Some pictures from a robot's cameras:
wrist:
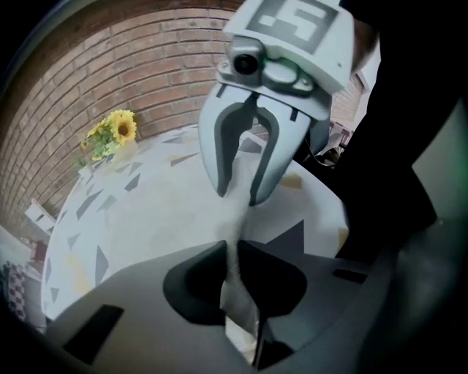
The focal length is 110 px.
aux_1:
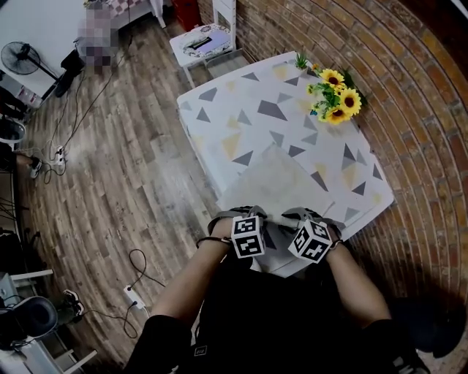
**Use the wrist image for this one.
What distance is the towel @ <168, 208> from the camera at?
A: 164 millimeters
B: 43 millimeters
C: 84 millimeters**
A

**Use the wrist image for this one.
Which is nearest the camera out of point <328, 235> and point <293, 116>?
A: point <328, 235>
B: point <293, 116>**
B

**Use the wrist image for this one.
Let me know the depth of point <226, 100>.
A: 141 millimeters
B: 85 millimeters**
B

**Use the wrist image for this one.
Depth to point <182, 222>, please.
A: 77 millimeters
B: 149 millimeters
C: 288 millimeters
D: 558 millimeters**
B

